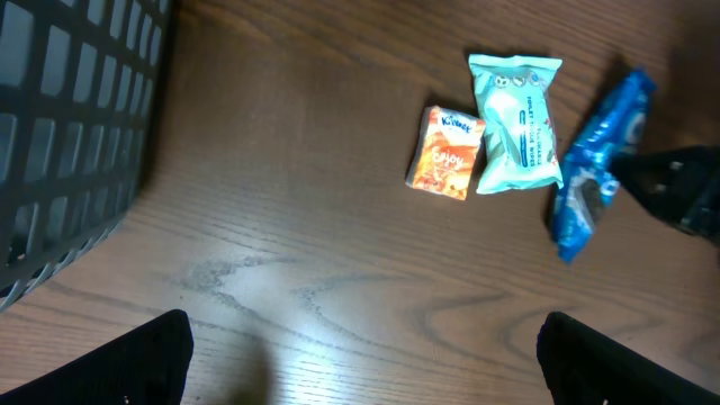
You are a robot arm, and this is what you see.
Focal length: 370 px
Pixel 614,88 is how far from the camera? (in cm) Somewhere near 35.9 centimeters.
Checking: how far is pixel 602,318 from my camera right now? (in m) Close to 0.397 meters.
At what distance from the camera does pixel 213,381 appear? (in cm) I'd say 33.7 centimeters.
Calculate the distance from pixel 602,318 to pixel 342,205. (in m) About 0.314 meters, straight-line.
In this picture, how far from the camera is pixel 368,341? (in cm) I'd estimate 35.6 centimeters.
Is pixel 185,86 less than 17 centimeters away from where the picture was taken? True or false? false
